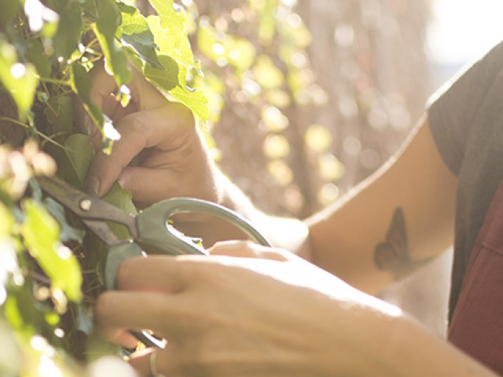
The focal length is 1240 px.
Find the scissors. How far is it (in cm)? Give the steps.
Location: (139, 229)
Opposite edges: (36, 180), (268, 244)
Span in pixels = √((268 − 36)² + (244 − 180)²) = 241 px
Physical span ≈ 15.0 cm
Distance = focal length × physical span ÷ span in pixels = 1240 × 15.0 ÷ 241 = 77.2 cm
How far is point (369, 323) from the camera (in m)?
0.712
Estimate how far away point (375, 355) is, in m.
0.710
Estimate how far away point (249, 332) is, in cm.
70.8
